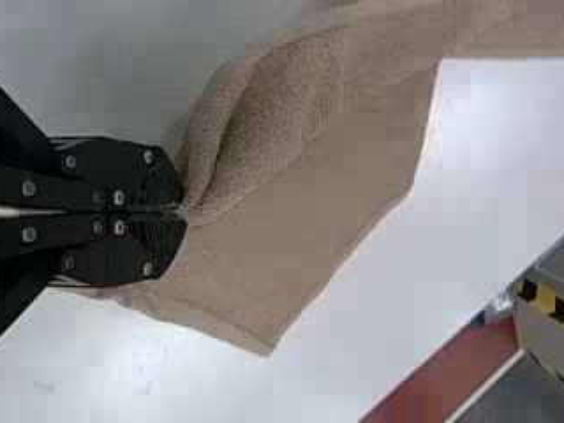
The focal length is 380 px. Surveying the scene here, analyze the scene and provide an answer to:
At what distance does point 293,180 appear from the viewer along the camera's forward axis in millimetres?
290

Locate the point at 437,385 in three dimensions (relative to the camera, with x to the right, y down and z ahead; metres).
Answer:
(0.949, 1.057, 2.248)

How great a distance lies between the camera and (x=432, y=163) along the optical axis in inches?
13.56

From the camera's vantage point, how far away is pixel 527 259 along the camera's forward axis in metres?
0.485

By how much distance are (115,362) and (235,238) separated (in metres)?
0.126

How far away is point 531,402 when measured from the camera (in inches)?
118.68

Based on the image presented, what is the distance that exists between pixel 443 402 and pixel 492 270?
235.3 cm

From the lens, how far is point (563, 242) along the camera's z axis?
2.043m

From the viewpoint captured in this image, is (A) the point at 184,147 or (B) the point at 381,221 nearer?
(A) the point at 184,147

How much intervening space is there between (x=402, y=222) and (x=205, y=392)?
23.5cm

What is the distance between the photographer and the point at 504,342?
2411mm

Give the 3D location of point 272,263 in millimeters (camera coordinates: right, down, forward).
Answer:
(-7, 42, 309)

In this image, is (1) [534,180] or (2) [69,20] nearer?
(2) [69,20]

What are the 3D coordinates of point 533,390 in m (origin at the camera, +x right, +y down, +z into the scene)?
(2.038, 1.455, 2.925)

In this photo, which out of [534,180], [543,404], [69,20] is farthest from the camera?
[543,404]

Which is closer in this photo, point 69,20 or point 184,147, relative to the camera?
point 69,20

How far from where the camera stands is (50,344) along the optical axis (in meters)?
0.265

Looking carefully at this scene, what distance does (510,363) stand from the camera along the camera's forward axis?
2569 mm

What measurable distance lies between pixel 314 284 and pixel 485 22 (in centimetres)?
26.4

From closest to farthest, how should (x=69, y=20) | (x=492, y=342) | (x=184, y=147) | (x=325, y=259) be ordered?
(x=69, y=20) → (x=184, y=147) → (x=325, y=259) → (x=492, y=342)

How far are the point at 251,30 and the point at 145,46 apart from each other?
0.206 ft

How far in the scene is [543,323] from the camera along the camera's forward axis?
6.539ft

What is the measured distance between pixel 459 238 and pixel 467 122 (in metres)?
0.131
